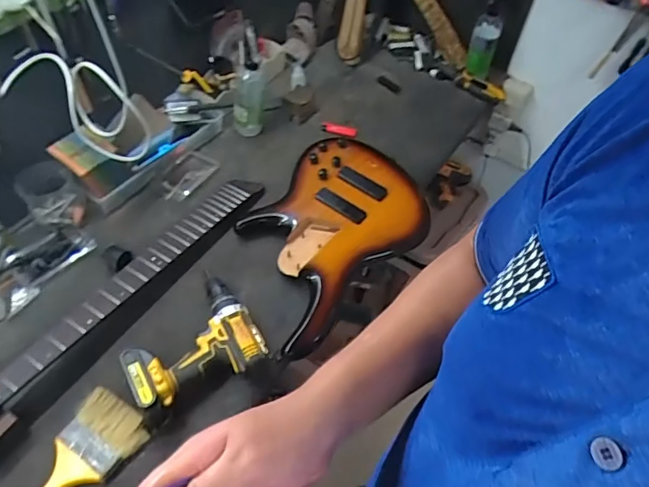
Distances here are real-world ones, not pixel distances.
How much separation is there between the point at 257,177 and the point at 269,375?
0.44 metres

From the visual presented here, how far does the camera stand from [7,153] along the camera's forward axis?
0.86 metres

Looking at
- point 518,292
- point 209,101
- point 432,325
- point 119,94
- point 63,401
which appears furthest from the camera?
point 209,101

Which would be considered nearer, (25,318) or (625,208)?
(625,208)

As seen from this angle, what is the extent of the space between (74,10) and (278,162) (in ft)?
1.51

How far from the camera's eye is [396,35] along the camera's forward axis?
141.3 cm

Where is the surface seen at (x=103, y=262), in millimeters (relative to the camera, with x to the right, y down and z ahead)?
(-399, 34, 874)

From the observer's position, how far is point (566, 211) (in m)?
0.28

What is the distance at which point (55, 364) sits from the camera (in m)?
0.72

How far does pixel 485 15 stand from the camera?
1.26 m

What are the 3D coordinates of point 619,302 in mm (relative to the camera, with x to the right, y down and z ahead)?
(134, 27, 220)

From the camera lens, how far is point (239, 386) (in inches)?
30.12

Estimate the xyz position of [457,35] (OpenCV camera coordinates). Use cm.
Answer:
(36.8, -57.3, 133.9)

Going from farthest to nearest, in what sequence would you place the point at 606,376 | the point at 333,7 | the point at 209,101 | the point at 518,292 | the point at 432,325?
the point at 333,7, the point at 209,101, the point at 432,325, the point at 518,292, the point at 606,376

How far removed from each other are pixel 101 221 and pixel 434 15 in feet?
3.30

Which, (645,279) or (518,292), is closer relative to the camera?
(645,279)

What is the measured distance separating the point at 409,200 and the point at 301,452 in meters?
0.72

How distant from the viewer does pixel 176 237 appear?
0.89 metres

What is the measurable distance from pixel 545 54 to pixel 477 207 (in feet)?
1.57

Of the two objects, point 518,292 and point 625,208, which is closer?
point 625,208

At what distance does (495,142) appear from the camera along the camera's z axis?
55.73 inches

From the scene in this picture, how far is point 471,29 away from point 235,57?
25.07 inches

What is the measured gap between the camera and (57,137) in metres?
0.87
